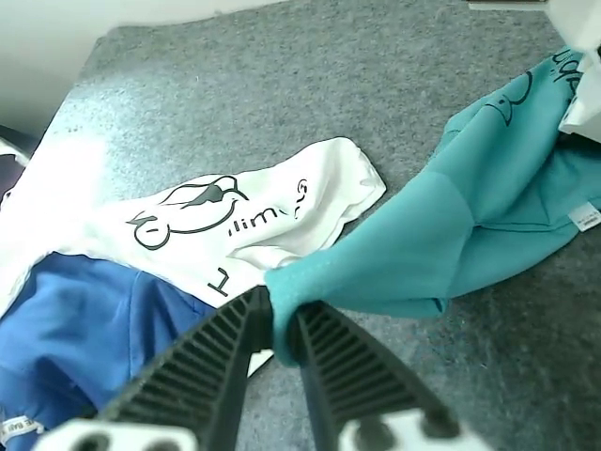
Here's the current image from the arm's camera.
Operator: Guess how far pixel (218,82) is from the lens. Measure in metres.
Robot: around 0.455 metres
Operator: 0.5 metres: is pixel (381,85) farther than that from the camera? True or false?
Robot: false
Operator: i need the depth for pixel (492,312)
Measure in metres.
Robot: around 0.257 metres
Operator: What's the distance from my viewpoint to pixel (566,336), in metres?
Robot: around 0.238 metres
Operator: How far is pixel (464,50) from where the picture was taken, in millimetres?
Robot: around 369 millimetres
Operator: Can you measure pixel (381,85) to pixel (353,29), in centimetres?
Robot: around 9.0 centimetres
